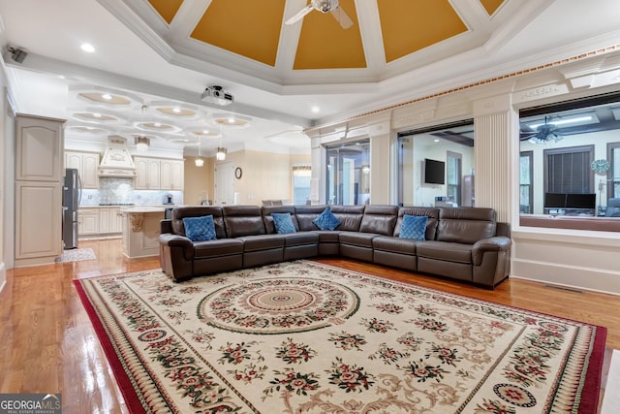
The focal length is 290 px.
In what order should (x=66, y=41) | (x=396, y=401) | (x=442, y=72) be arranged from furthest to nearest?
(x=442, y=72)
(x=66, y=41)
(x=396, y=401)

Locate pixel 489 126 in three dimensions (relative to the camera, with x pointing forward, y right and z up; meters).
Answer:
(4.35, 2.66, 1.19)

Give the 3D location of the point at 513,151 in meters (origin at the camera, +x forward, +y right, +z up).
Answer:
(4.19, 2.90, 0.79)

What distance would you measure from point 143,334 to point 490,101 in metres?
5.13

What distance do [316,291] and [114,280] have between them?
2.68 meters

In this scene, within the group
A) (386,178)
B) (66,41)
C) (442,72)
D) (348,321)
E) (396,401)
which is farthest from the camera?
(386,178)

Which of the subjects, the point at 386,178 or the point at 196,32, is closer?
the point at 196,32

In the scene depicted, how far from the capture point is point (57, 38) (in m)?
3.56

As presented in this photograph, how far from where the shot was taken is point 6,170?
4070 millimetres

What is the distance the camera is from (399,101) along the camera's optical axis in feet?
17.8

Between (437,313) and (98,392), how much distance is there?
8.57 ft

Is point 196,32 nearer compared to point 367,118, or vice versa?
point 196,32

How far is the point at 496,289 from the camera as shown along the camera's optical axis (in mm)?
3568

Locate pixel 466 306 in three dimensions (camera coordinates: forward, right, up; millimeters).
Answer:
(2912, 1548, -987)

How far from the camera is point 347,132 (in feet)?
21.7

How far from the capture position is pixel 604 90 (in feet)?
11.6

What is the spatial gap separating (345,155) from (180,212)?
424 cm

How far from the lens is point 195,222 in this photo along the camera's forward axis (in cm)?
448

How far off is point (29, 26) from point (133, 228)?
3199 mm

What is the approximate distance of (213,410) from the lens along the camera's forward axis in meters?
1.48

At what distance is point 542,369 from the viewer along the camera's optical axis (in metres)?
1.85

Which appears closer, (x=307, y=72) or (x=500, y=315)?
(x=500, y=315)

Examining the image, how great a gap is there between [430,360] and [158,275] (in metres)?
3.61
